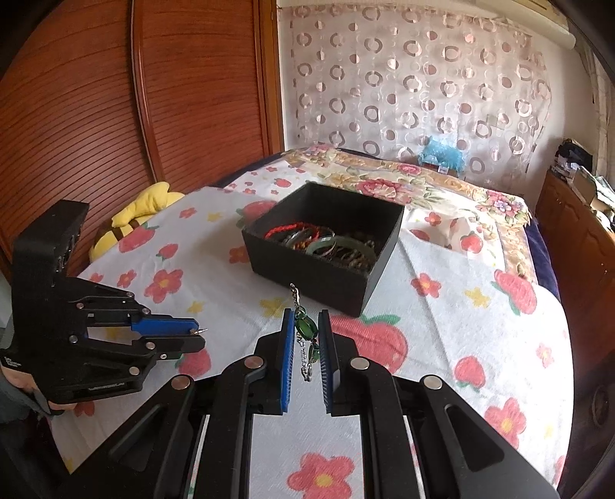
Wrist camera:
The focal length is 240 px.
### Taking the surface at x=359, y=362 as the closer one, how much farther is the surface at x=117, y=271?
188mm

### Out of the surface at x=369, y=379 and the surface at x=407, y=110, which one is the farther away?
The surface at x=407, y=110

### how far the surface at x=436, y=187 from the surface at x=494, y=351
1079mm

### What's the camera's distance to the surface at x=431, y=218?
802mm

### Report the depth value at the surface at x=436, y=187.
1021mm

### What's the distance to the surface at x=494, y=351 from the camera position?
158mm

### Judging from the image, how far is the surface at x=407, y=110 from the surface at x=359, y=362?
2032mm

